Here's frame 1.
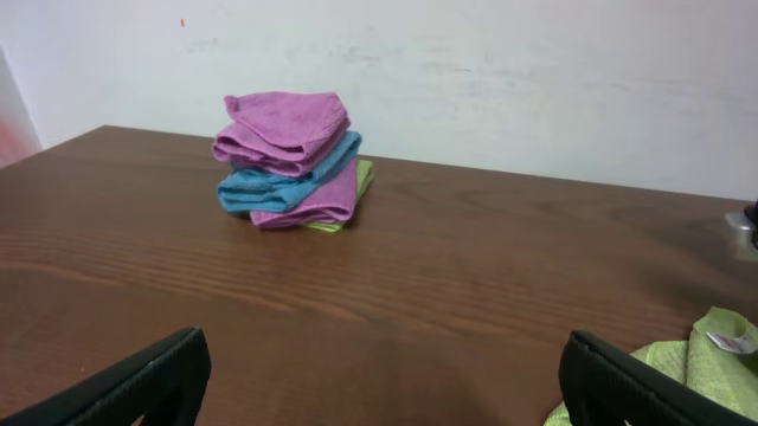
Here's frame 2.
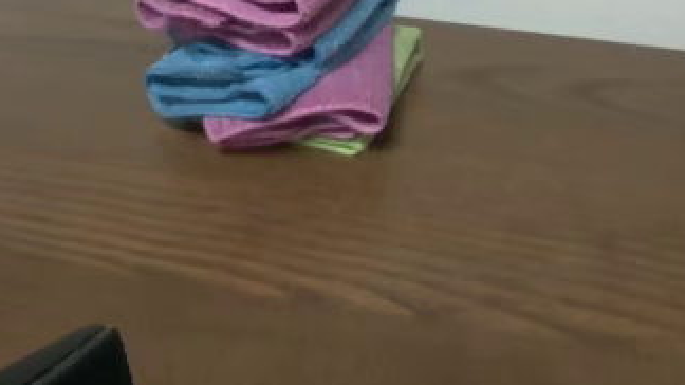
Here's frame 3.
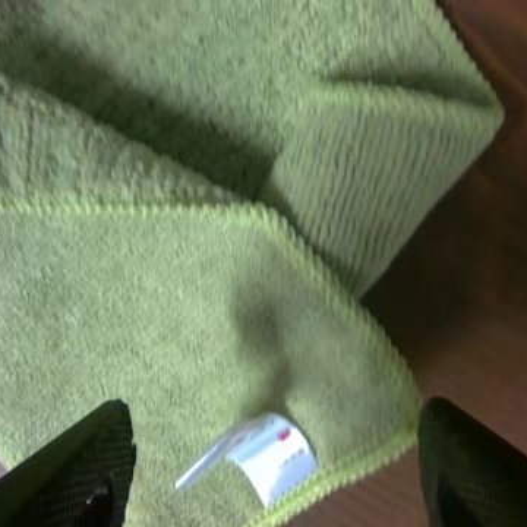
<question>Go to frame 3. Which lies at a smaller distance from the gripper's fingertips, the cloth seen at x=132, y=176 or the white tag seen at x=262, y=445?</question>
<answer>The white tag.</answer>
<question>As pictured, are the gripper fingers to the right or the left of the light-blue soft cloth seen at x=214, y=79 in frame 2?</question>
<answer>Right.</answer>
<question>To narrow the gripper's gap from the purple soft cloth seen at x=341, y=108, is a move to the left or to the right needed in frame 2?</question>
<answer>Left.</answer>
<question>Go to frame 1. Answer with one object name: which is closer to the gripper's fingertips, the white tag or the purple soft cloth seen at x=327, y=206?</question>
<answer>The purple soft cloth.</answer>
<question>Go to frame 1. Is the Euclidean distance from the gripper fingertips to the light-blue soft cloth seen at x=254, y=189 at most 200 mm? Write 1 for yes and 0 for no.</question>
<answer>0</answer>
